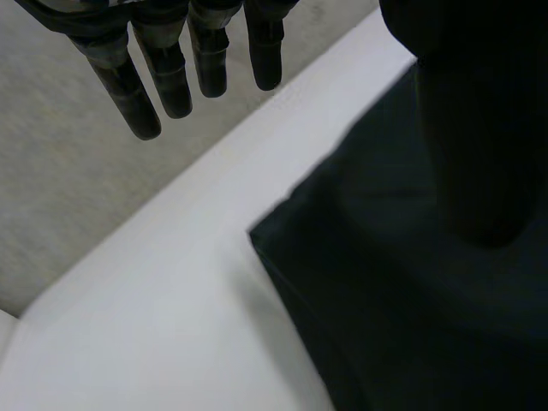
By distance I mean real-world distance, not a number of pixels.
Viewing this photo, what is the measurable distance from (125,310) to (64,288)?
0.814 ft

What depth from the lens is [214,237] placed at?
1.213 feet

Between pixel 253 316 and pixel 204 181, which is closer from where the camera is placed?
pixel 253 316

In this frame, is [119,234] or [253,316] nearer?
[253,316]

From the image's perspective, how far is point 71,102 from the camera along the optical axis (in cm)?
52.5

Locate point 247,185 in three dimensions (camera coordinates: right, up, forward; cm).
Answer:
(-3.5, 2.9, 42.0)

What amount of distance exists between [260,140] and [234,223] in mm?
186

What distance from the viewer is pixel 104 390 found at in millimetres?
284

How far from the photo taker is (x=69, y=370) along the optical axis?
34.5 cm

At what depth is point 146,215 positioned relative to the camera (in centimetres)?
56.2

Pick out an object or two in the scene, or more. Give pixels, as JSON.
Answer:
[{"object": "shorts", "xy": [411, 324]}]

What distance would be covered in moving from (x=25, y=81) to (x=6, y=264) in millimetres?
299

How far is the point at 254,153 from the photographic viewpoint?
1.590 feet

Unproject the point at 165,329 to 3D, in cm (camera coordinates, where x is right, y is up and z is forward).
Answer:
(-9.6, -10.6, 29.3)

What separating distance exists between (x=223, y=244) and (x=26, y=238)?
0.418m

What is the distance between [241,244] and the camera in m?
0.331

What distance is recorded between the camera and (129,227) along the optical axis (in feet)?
1.875

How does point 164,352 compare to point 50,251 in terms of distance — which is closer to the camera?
point 164,352
